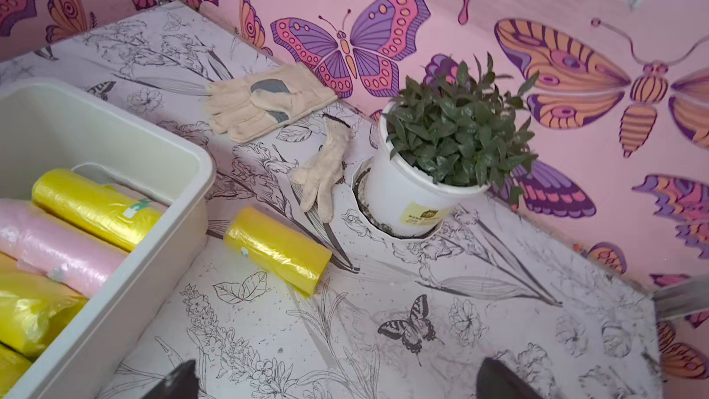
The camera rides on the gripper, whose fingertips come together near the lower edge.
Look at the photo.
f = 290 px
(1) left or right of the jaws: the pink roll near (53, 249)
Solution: left
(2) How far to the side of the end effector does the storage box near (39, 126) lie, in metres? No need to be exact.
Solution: 0.31 m left
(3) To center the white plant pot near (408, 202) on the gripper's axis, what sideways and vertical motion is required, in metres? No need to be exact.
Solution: 0.09 m right, then 0.07 m down
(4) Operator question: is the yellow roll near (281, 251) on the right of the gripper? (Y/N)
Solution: N
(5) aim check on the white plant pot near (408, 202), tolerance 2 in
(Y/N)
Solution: N
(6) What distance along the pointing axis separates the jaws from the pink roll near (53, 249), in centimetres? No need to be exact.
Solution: 16 cm
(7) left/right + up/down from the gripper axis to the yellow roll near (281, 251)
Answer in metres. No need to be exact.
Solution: 0.07 m left, then 0.11 m down
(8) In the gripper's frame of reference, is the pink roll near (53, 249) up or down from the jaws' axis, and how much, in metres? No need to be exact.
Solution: 0.06 m down
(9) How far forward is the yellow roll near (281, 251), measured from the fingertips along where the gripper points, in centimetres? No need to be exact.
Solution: 24 cm
